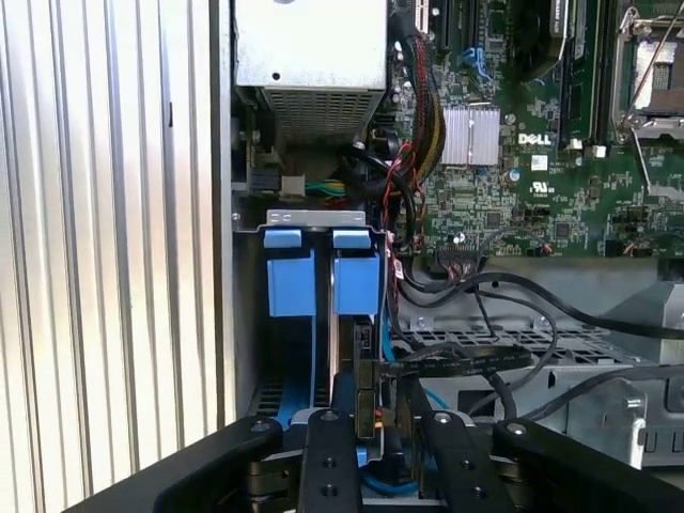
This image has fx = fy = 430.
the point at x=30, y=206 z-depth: 330 millimeters
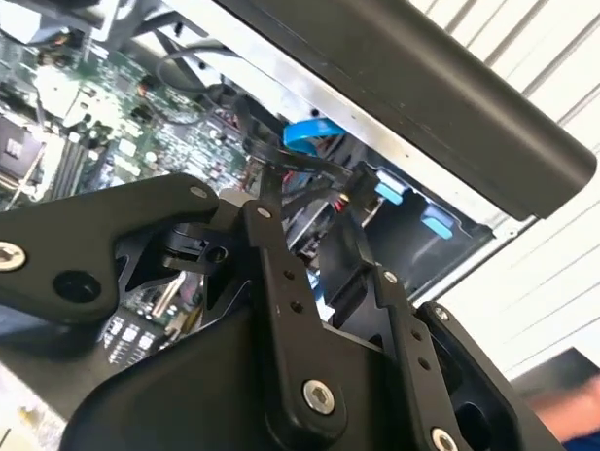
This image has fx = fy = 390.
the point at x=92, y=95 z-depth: 326 millimeters
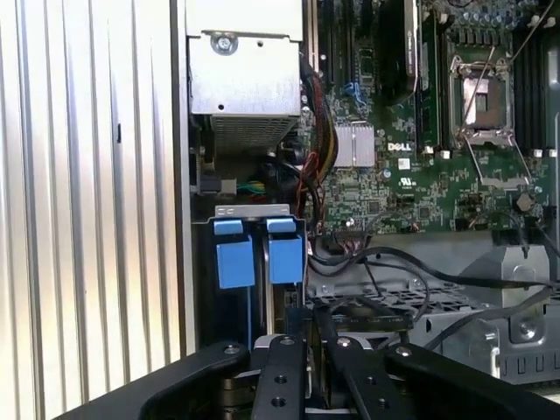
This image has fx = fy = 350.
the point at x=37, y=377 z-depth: 325 millimeters
